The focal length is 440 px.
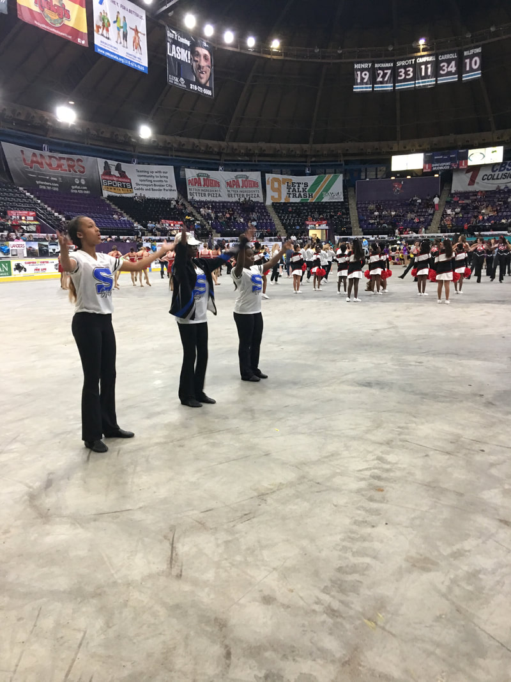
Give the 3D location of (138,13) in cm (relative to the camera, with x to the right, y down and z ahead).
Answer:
(-560, -1572, 2136)

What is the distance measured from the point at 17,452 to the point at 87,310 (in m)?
1.25

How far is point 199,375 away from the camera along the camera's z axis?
4.59 metres

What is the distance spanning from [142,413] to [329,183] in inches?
1734

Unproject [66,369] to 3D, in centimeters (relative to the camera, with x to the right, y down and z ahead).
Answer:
(-250, 37, 589)

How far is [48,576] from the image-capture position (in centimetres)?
211

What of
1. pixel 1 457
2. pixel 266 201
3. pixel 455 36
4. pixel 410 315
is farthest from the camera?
pixel 266 201

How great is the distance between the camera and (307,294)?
47.7 ft

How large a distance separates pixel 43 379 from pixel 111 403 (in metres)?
2.19

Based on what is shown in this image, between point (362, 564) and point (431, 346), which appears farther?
point (431, 346)

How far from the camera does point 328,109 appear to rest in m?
41.8

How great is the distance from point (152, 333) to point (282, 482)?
19.0 feet

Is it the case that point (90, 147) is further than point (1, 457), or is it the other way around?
point (90, 147)

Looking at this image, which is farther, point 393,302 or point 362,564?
point 393,302

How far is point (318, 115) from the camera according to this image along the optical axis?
42438 millimetres

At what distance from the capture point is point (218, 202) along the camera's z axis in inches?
1699

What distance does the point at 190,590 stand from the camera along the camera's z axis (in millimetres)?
2002

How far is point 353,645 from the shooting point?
171 cm

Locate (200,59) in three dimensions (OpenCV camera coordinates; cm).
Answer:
(-317, -1630, 2577)

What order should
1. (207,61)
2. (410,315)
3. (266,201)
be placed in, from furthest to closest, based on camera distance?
(266,201), (207,61), (410,315)

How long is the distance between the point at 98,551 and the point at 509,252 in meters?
21.2

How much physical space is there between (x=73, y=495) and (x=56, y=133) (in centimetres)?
3952

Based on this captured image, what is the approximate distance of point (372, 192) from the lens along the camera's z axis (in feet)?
151
